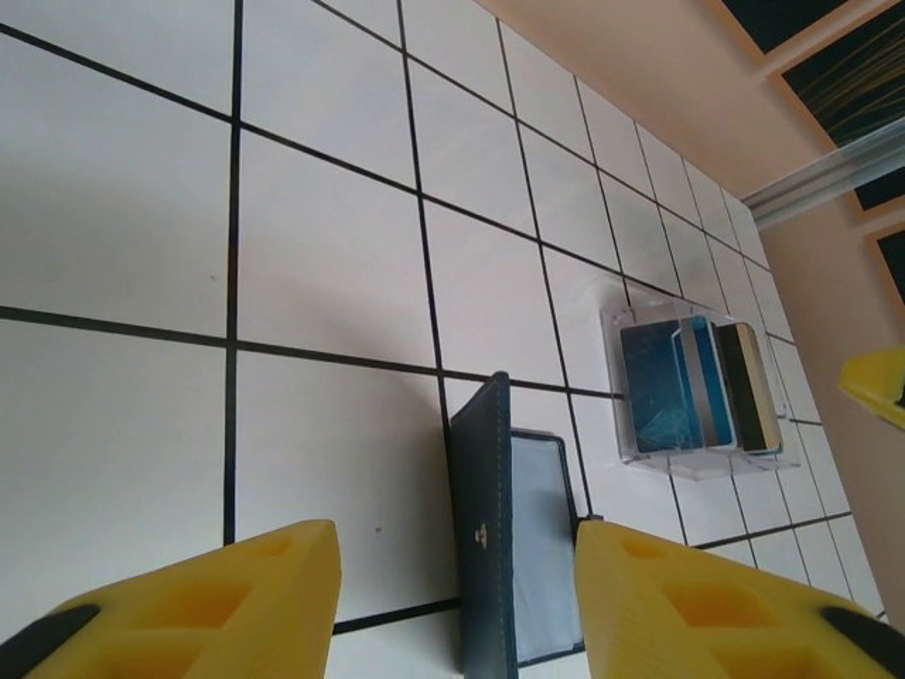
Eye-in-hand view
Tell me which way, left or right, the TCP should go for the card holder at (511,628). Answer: right
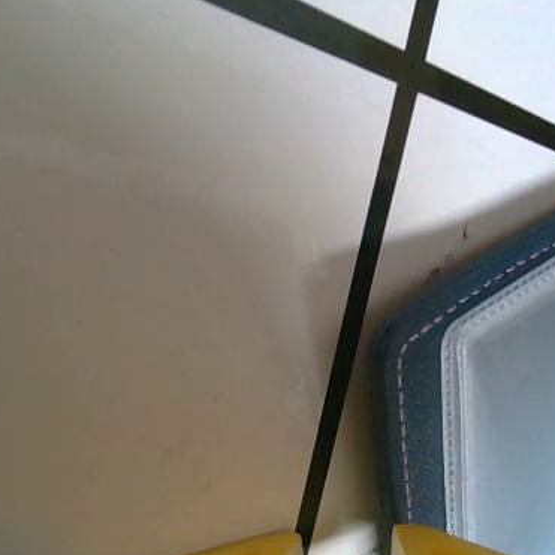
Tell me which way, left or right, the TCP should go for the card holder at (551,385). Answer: right
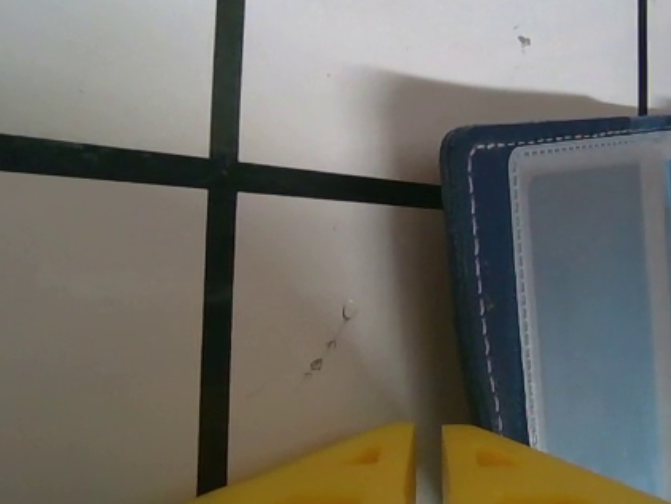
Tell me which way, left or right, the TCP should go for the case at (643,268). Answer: right
